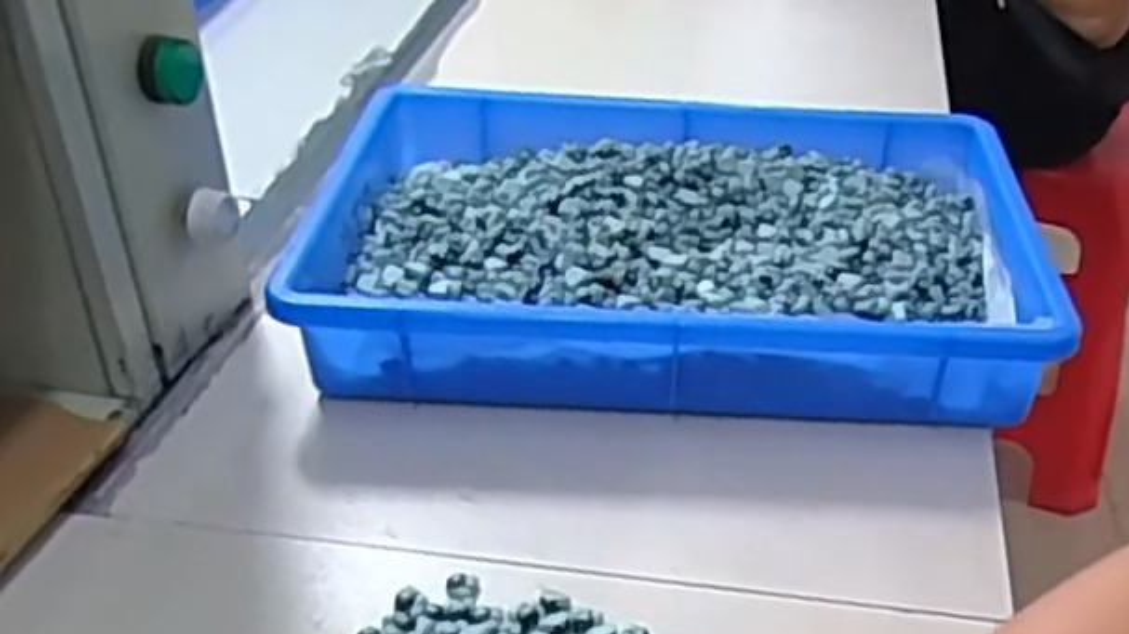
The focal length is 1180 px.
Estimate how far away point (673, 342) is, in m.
0.596
